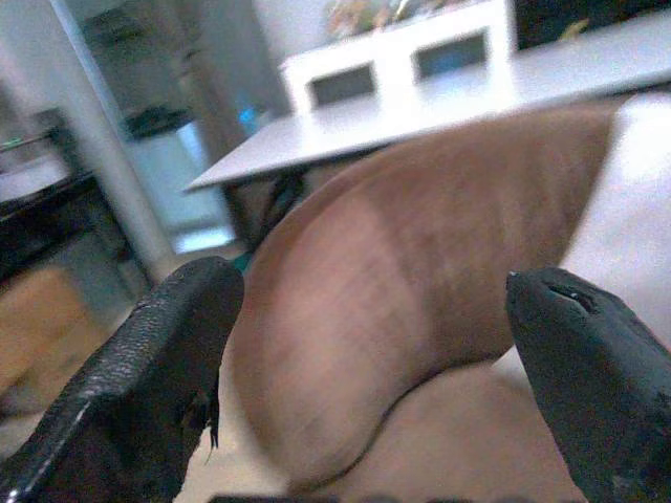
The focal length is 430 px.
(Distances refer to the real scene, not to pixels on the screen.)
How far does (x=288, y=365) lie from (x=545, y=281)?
19.75 inches

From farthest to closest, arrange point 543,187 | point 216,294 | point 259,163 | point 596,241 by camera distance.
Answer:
point 259,163 → point 543,187 → point 596,241 → point 216,294

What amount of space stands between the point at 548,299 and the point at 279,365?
0.51m

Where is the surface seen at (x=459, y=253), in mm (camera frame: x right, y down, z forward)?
(182, 2, 669)

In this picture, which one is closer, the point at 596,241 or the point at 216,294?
the point at 216,294

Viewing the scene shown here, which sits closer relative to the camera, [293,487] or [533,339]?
[533,339]

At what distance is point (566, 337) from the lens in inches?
2.98

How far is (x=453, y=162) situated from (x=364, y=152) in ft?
0.68

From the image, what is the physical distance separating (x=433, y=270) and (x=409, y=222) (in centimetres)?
8.4

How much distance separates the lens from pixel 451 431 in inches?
23.91

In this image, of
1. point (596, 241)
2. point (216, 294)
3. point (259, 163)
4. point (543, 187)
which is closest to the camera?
point (216, 294)

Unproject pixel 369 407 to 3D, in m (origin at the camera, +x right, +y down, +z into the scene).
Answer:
(0.039, 0.229, 0.631)

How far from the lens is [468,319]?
2.252 ft

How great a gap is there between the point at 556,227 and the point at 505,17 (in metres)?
0.92

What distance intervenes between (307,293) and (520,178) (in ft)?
1.21

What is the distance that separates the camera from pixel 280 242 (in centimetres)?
65.2

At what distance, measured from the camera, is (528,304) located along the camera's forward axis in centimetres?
9.0

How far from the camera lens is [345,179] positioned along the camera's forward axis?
0.72m

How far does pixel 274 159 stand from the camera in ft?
3.04

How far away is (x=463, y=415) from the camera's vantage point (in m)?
0.63

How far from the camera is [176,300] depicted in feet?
0.24

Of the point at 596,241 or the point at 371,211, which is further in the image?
the point at 371,211

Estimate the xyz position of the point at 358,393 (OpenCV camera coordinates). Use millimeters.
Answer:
(22, 204, 616)
